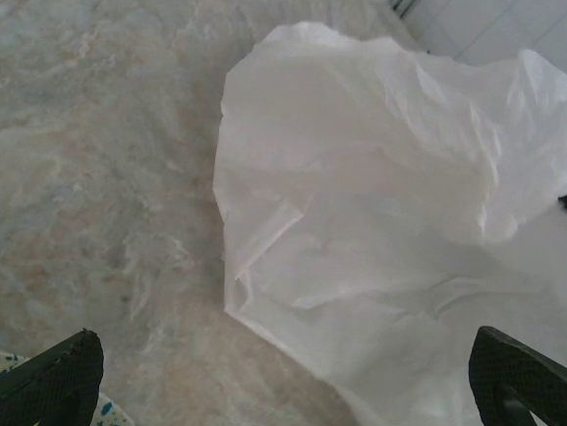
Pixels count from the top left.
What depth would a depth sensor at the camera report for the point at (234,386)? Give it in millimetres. About 254 mm.
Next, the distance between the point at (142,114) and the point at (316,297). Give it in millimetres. Somewhere around 212 mm.
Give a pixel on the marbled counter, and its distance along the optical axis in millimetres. (85,127), 297 mm
